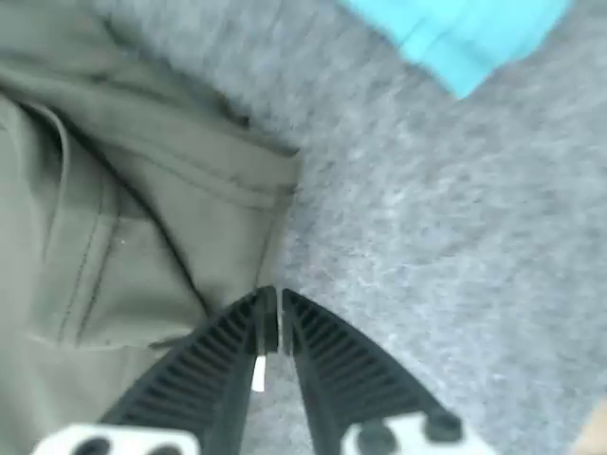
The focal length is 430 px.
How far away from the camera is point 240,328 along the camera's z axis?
11.3 centimetres

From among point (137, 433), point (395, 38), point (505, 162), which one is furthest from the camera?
point (505, 162)

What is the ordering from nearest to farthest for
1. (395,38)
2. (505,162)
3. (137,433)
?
1. (137,433)
2. (395,38)
3. (505,162)

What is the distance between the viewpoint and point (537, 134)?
0.514 ft

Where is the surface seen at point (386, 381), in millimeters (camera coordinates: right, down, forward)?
(18, 32, 90)

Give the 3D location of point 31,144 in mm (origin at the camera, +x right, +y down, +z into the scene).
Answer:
(-92, -28, 146)

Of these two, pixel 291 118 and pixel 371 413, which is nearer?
pixel 371 413

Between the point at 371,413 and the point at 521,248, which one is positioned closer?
the point at 371,413

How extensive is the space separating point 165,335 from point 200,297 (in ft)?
0.06

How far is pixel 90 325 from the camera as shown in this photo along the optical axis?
0.16 meters

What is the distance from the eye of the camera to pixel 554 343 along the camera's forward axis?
0.565 feet

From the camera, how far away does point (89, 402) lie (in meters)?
0.17

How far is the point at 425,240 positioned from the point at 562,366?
0.08 m

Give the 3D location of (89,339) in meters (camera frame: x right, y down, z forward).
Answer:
(-0.079, 0.042, 0.160)

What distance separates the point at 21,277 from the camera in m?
0.16

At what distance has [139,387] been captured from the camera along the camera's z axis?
8.8cm

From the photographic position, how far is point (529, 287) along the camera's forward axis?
0.17 metres

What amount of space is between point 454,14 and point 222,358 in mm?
111

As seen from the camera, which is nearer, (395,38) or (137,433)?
(137,433)

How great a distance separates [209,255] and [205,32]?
81mm

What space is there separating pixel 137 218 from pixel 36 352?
72 mm

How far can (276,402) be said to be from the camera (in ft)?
0.60

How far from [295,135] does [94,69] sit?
7.2 centimetres
